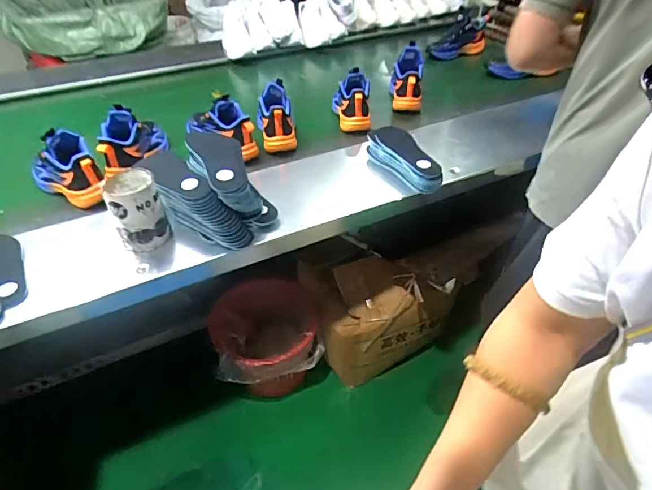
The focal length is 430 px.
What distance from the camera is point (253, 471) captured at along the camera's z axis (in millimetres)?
1107

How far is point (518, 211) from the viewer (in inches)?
45.92

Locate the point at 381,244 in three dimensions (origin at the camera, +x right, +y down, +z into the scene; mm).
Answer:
(161, -2, 1241)

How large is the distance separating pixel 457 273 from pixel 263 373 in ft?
1.815

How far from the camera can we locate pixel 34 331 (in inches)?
26.55

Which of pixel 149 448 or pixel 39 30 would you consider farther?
pixel 39 30

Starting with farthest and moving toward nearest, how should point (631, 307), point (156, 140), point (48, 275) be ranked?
point (156, 140) > point (48, 275) > point (631, 307)

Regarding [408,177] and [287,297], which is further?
[287,297]

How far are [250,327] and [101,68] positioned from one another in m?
1.765

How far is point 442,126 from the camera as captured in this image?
1.199 meters

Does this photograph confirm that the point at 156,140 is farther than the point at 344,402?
No

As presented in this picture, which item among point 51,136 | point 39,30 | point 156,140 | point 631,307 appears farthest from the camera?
point 39,30

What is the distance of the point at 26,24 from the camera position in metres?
2.071

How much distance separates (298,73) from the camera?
5.552ft

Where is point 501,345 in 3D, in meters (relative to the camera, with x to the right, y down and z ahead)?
(0.148, 0.085, 0.361)

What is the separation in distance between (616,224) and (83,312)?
0.715m

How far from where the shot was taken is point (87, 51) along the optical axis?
215.3cm

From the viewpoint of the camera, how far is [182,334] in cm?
128.7

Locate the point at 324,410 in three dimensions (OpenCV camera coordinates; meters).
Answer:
(-0.004, 0.482, 1.250)

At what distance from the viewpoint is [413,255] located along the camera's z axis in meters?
1.064

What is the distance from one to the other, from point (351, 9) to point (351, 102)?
1327 mm

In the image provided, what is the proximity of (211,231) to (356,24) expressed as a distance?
70.36 inches

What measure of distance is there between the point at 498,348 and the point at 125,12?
8.506 feet
